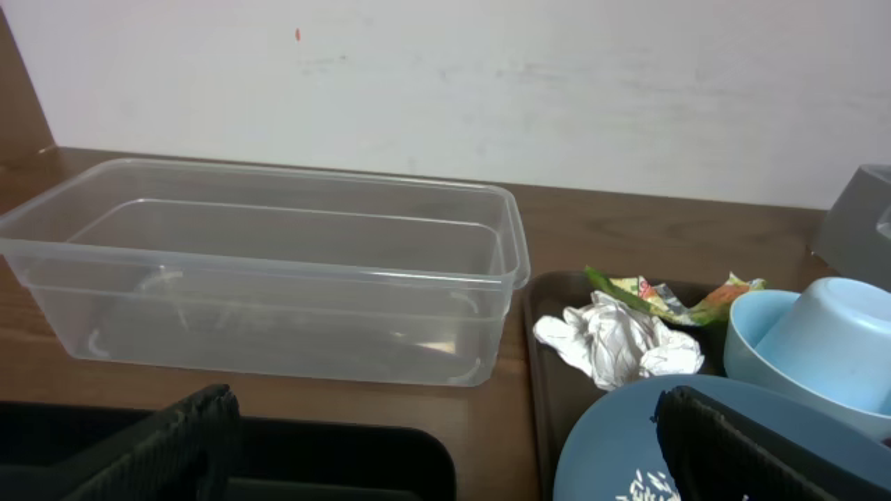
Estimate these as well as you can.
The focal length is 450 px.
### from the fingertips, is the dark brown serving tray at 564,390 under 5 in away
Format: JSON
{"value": false}

